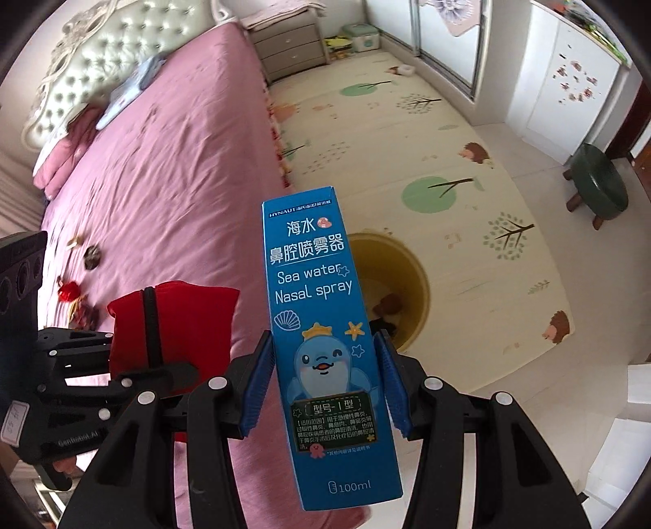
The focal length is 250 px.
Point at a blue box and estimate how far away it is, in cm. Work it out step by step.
Position in the image: (322, 334)
Edge pixels: (276, 359), (372, 340)
Span in the image = sqrt((372 - 276)^2 + (359 - 340)^2) = 98 px
True span ≈ 4.4 cm
Distance = focal length * true span / span in the image = 250 * 4.4 / 98 = 11.2 cm
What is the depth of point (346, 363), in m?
0.103
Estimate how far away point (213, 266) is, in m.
0.319
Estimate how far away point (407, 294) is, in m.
0.638
